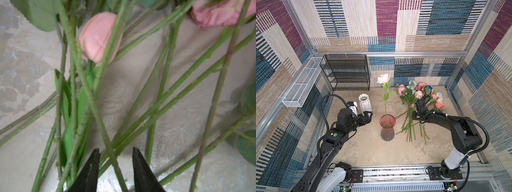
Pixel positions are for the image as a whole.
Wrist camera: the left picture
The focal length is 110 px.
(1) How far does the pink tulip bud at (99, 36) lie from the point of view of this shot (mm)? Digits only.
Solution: 82
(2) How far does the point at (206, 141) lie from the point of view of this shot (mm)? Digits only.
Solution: 131
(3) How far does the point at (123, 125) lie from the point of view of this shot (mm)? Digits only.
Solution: 126
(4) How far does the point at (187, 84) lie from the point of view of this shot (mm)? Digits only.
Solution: 135
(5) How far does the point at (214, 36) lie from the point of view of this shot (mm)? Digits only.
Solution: 143
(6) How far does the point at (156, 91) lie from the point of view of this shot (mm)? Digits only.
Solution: 133
